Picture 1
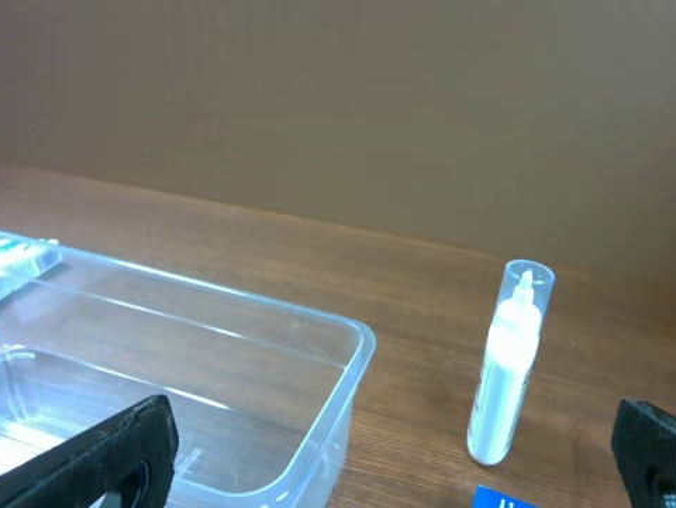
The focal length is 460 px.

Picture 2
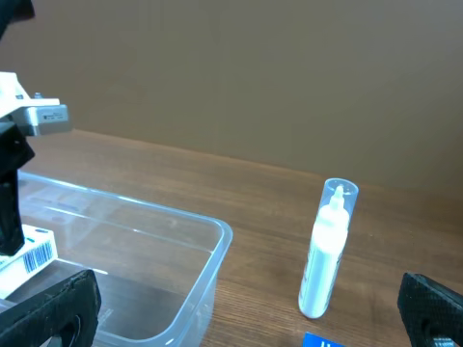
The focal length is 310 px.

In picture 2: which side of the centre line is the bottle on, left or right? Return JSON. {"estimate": "right"}
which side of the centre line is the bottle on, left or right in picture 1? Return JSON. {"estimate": "right"}
